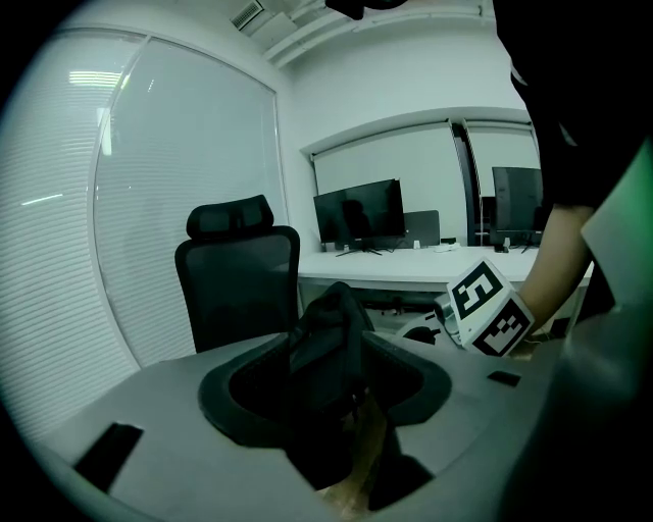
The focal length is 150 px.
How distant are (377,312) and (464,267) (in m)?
1.248

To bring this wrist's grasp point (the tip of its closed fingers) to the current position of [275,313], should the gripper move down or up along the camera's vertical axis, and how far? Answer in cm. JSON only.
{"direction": "down", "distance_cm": 16.8}

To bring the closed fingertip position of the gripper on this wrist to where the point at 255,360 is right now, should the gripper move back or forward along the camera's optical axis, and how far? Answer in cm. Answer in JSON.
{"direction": "back", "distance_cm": 4.9}

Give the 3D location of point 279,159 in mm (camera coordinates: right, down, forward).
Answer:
(-410, -845, 1155)

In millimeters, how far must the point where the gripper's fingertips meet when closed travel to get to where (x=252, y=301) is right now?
555

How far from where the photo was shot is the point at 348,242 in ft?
3.844

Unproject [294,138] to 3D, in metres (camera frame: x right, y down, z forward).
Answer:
(-0.328, -1.206, 1.299)

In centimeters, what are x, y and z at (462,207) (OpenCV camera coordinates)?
(109.8, -41.3, 97.8)

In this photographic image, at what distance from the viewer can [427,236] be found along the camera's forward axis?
99.2 cm

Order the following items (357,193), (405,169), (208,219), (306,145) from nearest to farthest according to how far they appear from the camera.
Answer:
(208,219) → (357,193) → (405,169) → (306,145)

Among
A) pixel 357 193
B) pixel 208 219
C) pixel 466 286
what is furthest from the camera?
pixel 357 193

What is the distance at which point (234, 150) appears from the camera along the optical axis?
2.596ft

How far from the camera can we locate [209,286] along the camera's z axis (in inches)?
20.84

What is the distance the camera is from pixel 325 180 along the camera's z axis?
1493 millimetres

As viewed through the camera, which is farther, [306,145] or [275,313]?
[306,145]

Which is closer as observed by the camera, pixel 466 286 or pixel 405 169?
pixel 466 286

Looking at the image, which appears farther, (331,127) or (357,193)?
(331,127)

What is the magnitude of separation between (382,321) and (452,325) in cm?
152.7

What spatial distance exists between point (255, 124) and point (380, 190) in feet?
3.537

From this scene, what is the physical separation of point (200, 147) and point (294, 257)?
2.750 ft

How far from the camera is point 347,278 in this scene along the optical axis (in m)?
0.682

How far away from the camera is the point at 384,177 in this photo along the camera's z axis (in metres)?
1.229

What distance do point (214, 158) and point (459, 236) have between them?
1.823m

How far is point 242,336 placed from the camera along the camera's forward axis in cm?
52.3

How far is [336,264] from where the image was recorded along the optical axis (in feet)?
2.978

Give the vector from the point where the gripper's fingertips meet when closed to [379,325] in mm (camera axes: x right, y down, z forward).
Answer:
(518, 633, 1338)

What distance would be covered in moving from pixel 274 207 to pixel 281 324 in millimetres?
895
